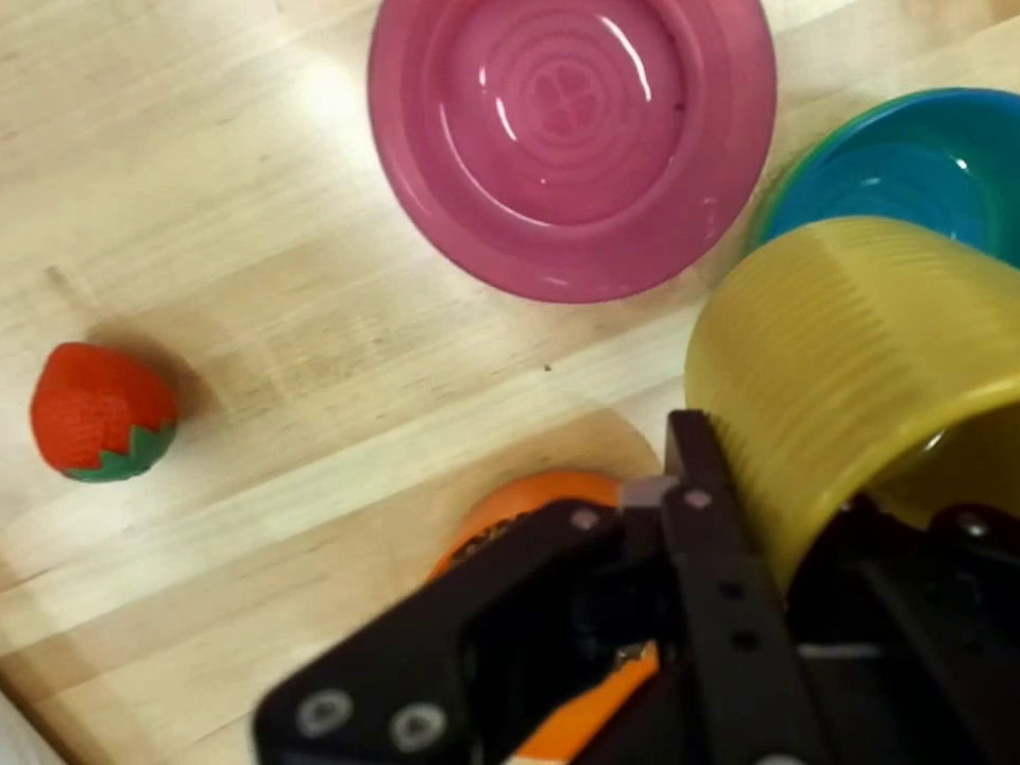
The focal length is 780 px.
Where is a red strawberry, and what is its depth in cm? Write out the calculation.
Location: (103, 412)
Edge pixels: (87, 481), (119, 351)
Span in the image = √((119 - 87)² + (481 - 351)²) = 134 px
True span ≈ 4.5 cm
Distance = focal length × true span / span in the image = 780 × 4.5 / 134 = 26.2 cm
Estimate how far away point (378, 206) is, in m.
0.279
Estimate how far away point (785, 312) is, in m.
0.149
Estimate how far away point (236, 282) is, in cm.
28.4
